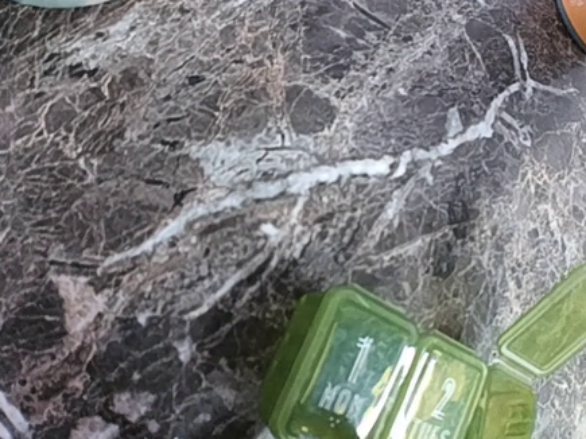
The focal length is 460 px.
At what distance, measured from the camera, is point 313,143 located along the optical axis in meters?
0.136

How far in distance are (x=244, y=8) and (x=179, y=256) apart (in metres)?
0.079

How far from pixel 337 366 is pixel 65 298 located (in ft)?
0.222

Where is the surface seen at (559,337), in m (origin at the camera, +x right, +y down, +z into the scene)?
(0.076, 0.033, 0.114)

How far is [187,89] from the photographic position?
124mm

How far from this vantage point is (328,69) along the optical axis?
0.469ft

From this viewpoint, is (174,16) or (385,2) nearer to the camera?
(174,16)

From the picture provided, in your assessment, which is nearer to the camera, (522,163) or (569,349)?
(569,349)

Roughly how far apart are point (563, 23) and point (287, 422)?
24.6cm

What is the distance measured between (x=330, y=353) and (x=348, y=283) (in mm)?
36

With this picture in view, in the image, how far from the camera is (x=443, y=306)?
14.7 cm

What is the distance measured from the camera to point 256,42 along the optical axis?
0.441 feet

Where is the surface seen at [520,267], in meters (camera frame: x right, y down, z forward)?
(0.089, 0.018, 0.165)

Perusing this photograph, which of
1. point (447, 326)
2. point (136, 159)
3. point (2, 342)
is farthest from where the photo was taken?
point (447, 326)

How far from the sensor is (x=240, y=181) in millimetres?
126

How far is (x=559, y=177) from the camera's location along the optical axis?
7.27 inches

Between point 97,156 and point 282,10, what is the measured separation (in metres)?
0.075

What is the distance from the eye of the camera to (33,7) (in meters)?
0.108

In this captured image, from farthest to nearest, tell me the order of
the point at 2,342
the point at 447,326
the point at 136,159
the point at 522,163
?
the point at 522,163 → the point at 447,326 → the point at 136,159 → the point at 2,342

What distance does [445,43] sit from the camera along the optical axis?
16.7 cm

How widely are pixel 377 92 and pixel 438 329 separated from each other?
8.1 cm

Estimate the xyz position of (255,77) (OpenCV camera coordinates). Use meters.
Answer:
(-0.011, -0.042, 0.132)

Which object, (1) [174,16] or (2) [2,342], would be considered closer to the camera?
(2) [2,342]
